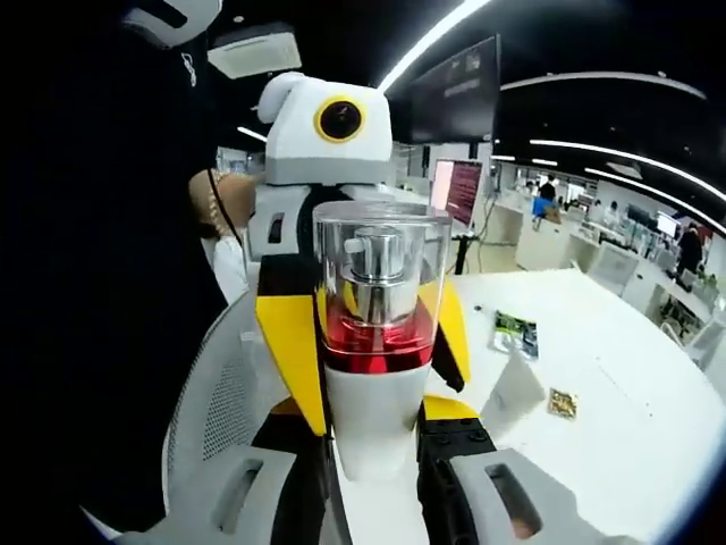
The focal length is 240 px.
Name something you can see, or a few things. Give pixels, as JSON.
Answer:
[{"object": "grey mesh chair", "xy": [216, 397]}]

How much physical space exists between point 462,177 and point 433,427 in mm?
846

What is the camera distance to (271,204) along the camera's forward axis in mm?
118

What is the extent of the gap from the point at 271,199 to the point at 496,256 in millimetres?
3622

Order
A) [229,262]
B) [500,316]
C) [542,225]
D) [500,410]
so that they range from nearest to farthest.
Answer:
1. [500,410]
2. [500,316]
3. [229,262]
4. [542,225]

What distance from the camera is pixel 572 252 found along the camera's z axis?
201.1 centimetres

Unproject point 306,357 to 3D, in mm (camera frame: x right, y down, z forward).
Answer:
(-25, 26, 80)

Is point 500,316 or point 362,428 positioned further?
point 500,316

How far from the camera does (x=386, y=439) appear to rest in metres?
0.08

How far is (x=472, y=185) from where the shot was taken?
696mm

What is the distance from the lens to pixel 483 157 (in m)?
4.09

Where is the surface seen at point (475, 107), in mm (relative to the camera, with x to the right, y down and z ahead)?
(278, -499, 503)

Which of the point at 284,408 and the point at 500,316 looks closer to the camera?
the point at 284,408

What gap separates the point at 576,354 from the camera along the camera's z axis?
401mm

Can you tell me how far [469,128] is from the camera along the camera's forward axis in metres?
0.56

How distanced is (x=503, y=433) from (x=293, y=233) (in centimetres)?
22.9

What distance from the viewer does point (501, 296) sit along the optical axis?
64.5 cm

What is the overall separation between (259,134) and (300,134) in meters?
5.94
